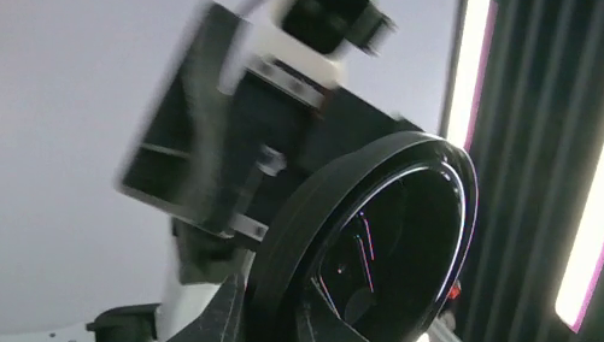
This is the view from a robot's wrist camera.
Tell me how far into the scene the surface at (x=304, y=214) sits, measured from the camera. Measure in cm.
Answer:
11.3 centimetres
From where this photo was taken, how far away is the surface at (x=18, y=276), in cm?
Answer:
80.7 centimetres
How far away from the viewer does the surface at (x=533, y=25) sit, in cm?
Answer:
269.8 centimetres
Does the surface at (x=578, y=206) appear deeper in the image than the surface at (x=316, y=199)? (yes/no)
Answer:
Yes
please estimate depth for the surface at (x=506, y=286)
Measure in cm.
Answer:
309.1 centimetres
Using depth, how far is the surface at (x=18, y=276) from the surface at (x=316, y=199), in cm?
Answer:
85.0 centimetres
